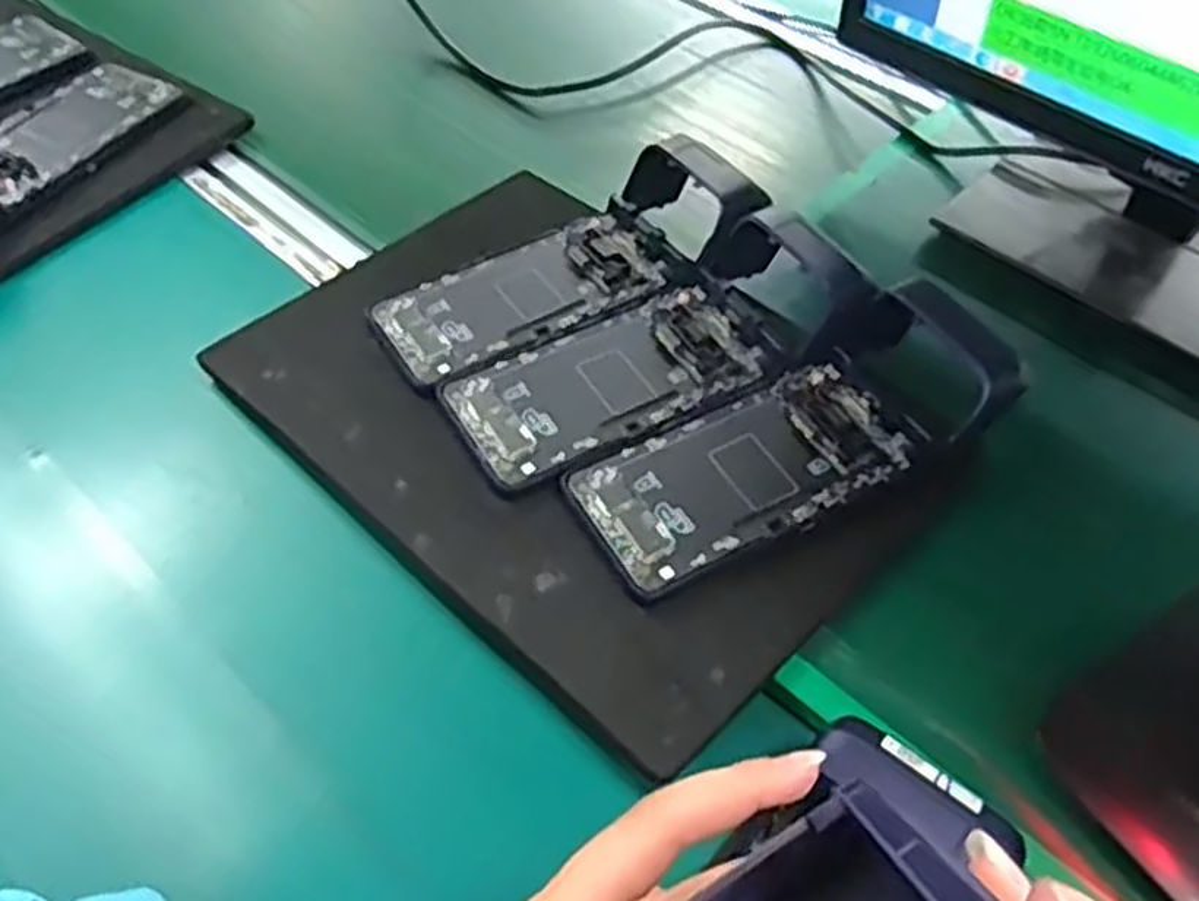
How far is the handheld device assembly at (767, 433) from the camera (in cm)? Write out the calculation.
Edge pixels: (606, 556), (990, 329)
Physical size ≈ 21.2 cm
Apparent size = sqrt((990 - 606)^2 + (556 - 329)^2) = 446 px
Focal length ≈ 1010 px
Distance from the camera = focal length * physical size / apparent size = 1010 * 21.2 / 446 = 48.0 cm
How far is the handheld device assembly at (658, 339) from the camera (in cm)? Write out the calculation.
Edge pixels: (475, 457), (841, 253)
Physical size ≈ 21.1 cm
Apparent size = sqrt((841 - 475)^2 + (457 - 253)^2) = 419 px
Distance from the camera = focal length * physical size / apparent size = 1010 * 21.1 / 419 = 50.9 cm
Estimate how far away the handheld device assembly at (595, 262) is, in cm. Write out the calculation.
Edge pixels: (401, 367), (738, 170)
Physical size ≈ 21.4 cm
Apparent size = sqrt((738 - 401)^2 + (367 - 170)^2) = 390 px
Distance from the camera = focal length * physical size / apparent size = 1010 * 21.4 / 390 = 55.4 cm
